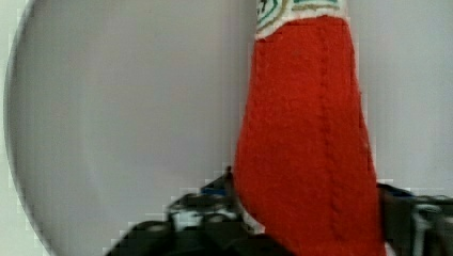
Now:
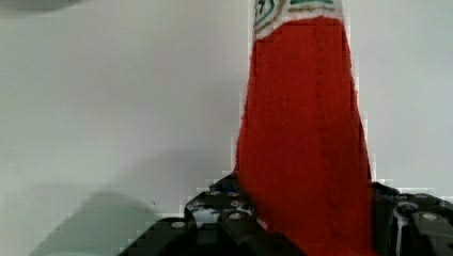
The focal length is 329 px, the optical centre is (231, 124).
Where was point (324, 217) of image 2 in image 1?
moved
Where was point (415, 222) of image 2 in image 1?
on the gripper
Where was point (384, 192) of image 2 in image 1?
on the gripper
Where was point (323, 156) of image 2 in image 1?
moved
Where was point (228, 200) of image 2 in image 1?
on the gripper
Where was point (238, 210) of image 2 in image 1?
on the gripper
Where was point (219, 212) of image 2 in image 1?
on the gripper
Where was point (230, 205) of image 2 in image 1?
on the gripper
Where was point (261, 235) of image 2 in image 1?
on the gripper
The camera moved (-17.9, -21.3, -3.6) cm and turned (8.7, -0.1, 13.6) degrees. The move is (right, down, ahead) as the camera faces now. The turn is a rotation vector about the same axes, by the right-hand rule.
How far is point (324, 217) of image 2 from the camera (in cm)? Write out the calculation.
In image 1: it moved, so can't triangulate
Depth ≈ 12.5 cm
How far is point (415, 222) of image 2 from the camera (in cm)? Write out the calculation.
In image 1: it moves with the camera, so can't triangulate
Depth ≈ 11.4 cm
